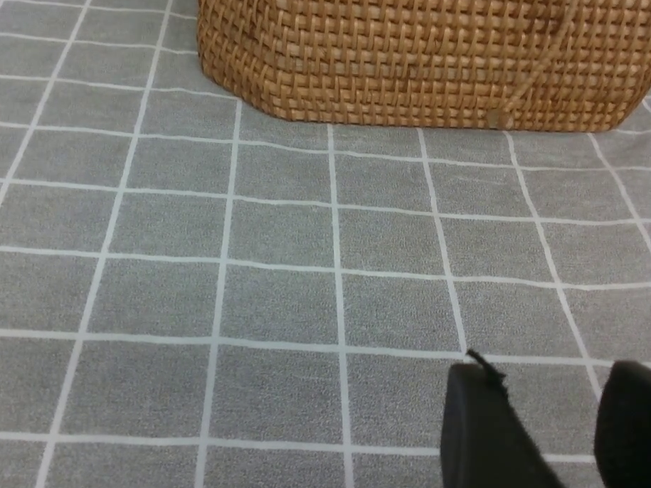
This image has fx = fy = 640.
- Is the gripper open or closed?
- Open
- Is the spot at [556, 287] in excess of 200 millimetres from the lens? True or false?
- true
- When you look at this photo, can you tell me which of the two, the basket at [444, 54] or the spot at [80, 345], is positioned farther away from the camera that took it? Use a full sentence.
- For the basket at [444, 54] versus the spot at [80, 345], the deeper object is the basket at [444, 54].
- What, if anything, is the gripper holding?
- Nothing
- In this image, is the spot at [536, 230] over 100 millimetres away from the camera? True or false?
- true
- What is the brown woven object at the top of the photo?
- It is a wicker basket.
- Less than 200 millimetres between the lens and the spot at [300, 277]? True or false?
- false
